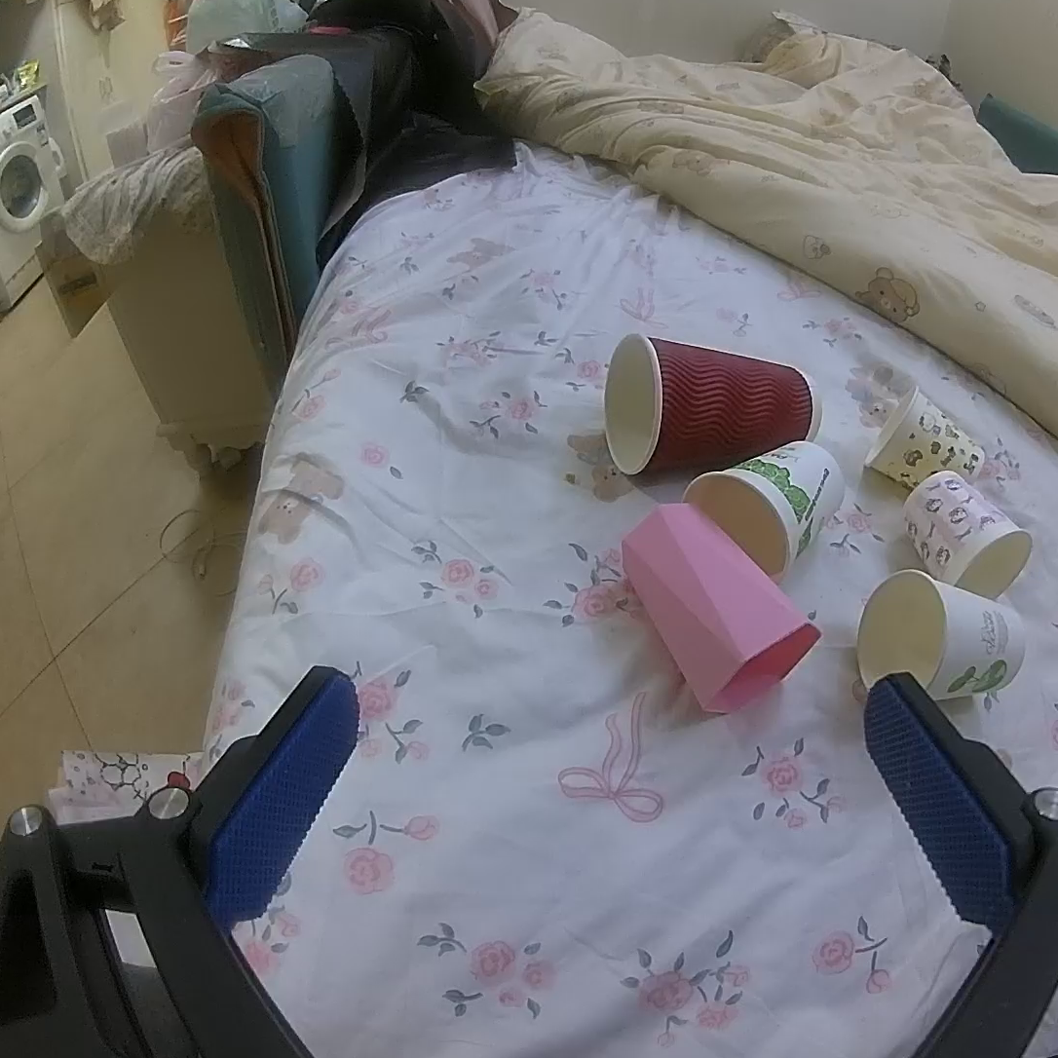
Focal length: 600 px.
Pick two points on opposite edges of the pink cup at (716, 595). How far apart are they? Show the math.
Real size ≈ 5.5 cm
Edges: (666, 642), (753, 562)
Size in the image = sqrt((753 - 666)^2 + (642 - 562)^2) = 118 px
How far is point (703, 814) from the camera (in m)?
0.245
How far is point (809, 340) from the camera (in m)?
0.516
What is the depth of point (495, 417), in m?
0.393
